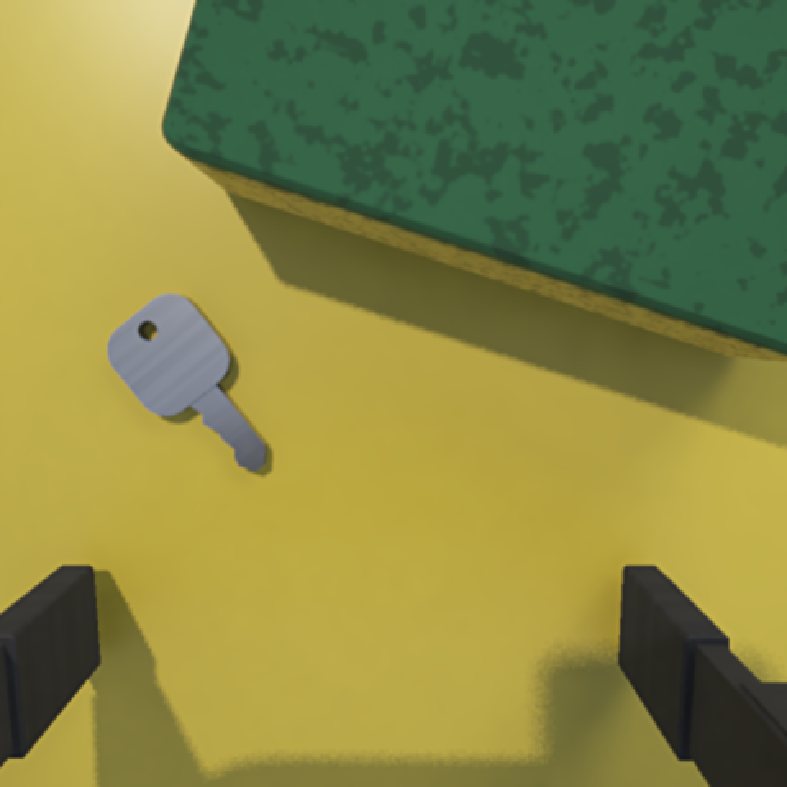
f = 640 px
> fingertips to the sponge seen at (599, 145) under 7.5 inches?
Yes.
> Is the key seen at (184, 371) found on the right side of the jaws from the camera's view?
No.
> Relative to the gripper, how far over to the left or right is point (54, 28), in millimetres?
Left 59 millimetres.
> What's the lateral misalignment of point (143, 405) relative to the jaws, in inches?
Left 2 inches.
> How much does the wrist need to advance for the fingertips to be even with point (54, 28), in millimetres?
8 millimetres.
